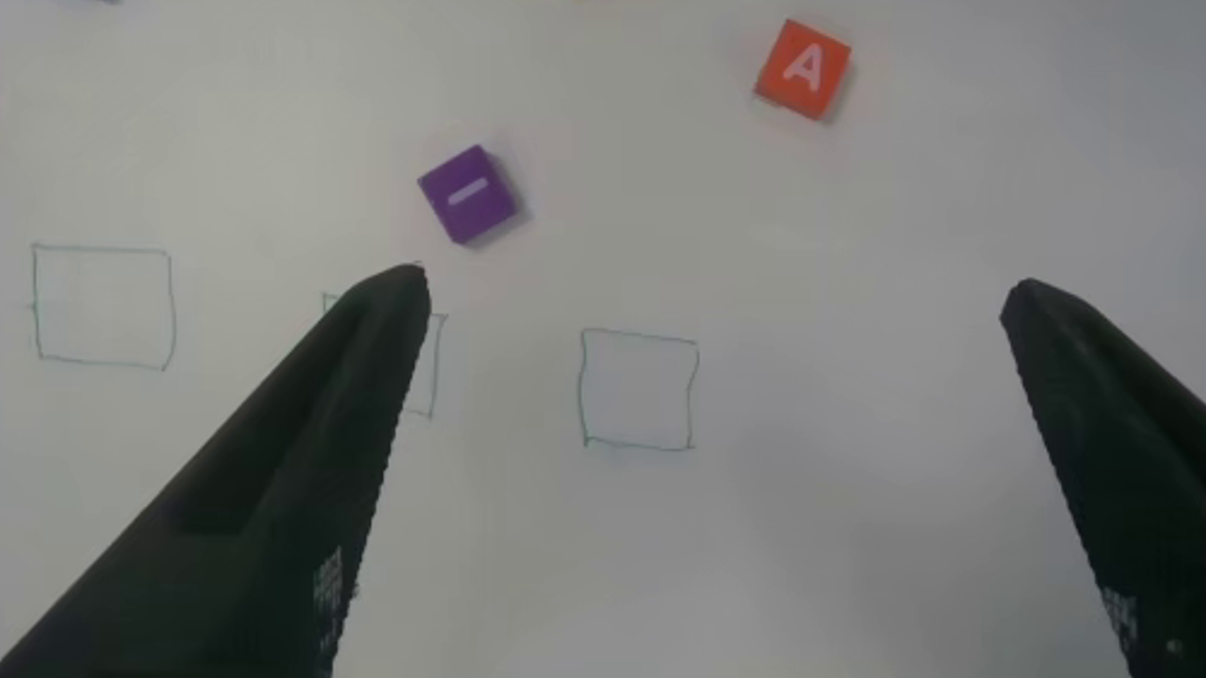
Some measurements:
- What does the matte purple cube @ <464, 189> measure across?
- 2.9 cm.
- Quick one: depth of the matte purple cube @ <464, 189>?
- 31.6 cm.
